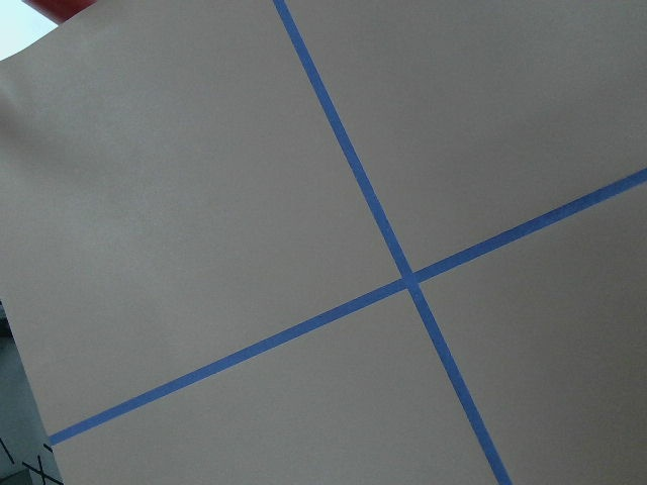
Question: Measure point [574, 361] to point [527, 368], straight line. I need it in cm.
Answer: It comes to 3.7 cm.

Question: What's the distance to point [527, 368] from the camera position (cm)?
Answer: Point [527, 368] sits about 38.4 cm away.

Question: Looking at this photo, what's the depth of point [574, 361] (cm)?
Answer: Depth: 37.6 cm.

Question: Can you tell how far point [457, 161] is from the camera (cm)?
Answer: It's 40.6 cm away.

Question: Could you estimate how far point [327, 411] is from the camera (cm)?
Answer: That's 41.7 cm.

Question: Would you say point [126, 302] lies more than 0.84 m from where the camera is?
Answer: No

